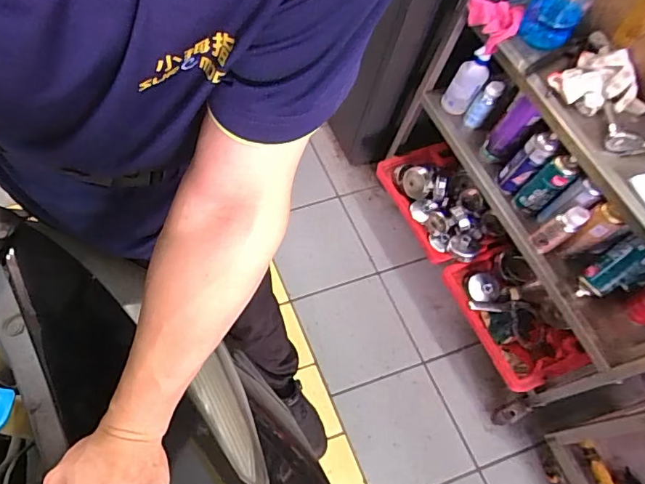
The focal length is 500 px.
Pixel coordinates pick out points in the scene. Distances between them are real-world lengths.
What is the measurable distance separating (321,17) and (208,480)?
58.6 cm

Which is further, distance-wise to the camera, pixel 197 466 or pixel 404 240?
pixel 404 240

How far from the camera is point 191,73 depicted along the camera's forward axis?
0.31m

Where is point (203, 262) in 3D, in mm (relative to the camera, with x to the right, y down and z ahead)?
(-94, 16, 381)

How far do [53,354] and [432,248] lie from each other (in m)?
1.12

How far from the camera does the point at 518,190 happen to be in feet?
4.30

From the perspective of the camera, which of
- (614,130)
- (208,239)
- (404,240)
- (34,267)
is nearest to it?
(208,239)

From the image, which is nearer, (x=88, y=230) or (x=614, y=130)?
(x=88, y=230)

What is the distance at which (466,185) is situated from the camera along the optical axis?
1575 mm

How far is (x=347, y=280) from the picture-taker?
1.65 metres

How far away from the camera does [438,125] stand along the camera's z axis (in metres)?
1.46

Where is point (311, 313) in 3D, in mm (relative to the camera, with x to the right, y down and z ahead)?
(-45, 219, 1559)

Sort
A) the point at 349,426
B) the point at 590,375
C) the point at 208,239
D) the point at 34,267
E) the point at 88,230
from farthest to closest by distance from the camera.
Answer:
the point at 349,426 → the point at 590,375 → the point at 34,267 → the point at 88,230 → the point at 208,239

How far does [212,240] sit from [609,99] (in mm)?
1018

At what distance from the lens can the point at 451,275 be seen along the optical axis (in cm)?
146.2

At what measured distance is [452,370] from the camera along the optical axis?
1.58 m

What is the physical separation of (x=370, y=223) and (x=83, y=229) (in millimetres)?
1271

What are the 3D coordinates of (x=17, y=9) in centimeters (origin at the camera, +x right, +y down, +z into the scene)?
(-14.4, -11.0, 21.8)

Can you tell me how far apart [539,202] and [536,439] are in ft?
2.27

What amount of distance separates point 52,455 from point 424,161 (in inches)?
53.87

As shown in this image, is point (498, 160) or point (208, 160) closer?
point (208, 160)

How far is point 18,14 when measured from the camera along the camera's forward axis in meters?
0.22

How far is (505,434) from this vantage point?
151.6 centimetres
